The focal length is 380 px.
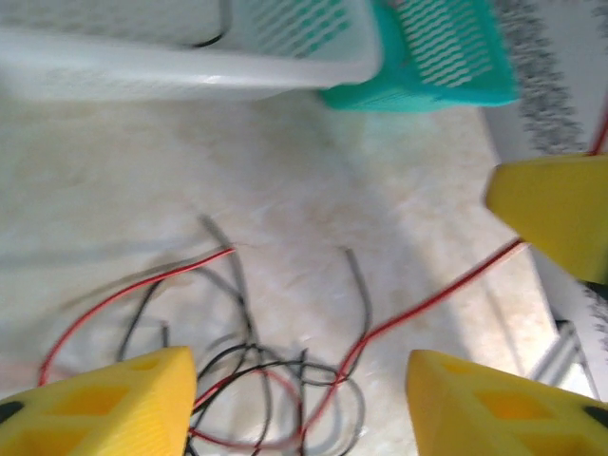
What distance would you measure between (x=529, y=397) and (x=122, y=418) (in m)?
0.073

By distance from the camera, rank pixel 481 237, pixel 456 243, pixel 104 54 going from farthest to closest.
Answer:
pixel 481 237, pixel 456 243, pixel 104 54

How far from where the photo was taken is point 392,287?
384mm

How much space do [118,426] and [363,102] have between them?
346 mm

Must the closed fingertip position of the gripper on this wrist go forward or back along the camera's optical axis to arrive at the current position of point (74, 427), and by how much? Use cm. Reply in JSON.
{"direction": "back", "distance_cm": 3.5}

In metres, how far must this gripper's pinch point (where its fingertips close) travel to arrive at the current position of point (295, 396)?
0.214

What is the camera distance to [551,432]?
58 millimetres

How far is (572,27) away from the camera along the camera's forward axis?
0.568 metres

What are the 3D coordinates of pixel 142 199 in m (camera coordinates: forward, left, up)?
(0.251, 0.104, 0.021)

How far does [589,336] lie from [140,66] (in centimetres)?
78.0

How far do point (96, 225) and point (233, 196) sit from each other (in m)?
0.101

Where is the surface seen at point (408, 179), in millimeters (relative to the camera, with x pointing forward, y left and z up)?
(447, -132, 62)

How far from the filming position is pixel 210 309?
26.2 centimetres

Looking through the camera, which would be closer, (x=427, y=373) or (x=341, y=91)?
(x=427, y=373)

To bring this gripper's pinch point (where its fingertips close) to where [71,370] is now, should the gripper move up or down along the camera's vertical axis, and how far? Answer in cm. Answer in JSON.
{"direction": "down", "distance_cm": 4.3}

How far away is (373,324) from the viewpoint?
0.356 m

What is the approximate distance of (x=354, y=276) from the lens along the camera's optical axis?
0.355 metres

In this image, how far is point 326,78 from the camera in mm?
231

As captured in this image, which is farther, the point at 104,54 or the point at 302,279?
the point at 302,279

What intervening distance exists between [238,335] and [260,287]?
4.1 centimetres

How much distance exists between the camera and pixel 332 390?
30.8 centimetres

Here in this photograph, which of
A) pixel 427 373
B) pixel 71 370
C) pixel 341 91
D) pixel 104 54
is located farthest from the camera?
pixel 341 91

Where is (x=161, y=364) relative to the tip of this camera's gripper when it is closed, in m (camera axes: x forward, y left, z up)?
(-0.014, 0.030, 0.006)

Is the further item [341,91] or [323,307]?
[341,91]

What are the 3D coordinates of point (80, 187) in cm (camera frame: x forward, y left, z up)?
(22.9, 13.4, 2.7)

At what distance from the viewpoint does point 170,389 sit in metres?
0.078

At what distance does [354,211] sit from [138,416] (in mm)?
327
